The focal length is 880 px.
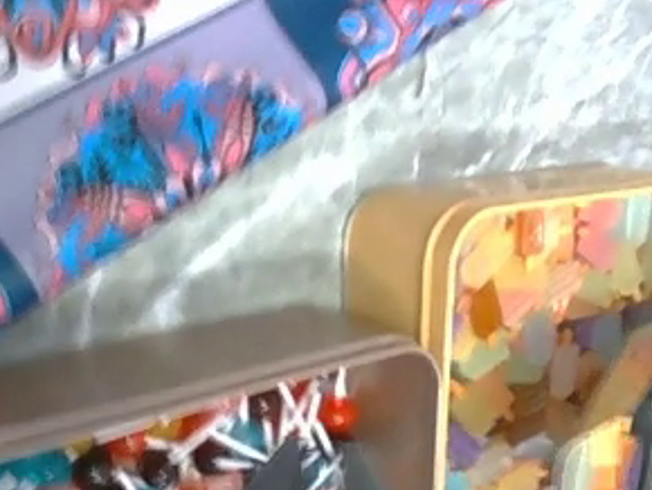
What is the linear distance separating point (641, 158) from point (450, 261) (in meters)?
0.20

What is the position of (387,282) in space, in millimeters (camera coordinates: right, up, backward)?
(23, -14, -325)

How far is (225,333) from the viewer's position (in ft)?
0.98

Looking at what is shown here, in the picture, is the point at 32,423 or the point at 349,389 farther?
the point at 349,389

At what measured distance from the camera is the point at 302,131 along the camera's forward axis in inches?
12.73

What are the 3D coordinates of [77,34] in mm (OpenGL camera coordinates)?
(-72, 60, -266)

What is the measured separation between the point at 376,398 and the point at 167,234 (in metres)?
0.10

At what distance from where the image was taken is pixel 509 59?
383mm

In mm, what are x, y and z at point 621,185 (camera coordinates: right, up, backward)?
(124, 24, -369)

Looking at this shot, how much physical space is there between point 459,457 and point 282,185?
6.31 inches

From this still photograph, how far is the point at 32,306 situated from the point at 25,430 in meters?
0.05

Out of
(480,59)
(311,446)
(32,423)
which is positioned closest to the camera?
(32,423)

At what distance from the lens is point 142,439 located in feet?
0.94

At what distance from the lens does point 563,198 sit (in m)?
0.34

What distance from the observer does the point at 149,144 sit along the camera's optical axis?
276 millimetres

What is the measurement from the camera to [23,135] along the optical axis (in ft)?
0.85

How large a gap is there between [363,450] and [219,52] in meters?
0.16

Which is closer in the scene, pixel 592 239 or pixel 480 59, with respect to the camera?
pixel 480 59

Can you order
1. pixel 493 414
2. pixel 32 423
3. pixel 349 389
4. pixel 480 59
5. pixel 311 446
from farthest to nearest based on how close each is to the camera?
pixel 493 414, pixel 480 59, pixel 349 389, pixel 311 446, pixel 32 423

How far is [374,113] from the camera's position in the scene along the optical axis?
342 millimetres

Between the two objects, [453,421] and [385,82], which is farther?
[453,421]

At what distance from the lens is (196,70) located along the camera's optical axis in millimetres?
287

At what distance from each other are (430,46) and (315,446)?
16.1 cm
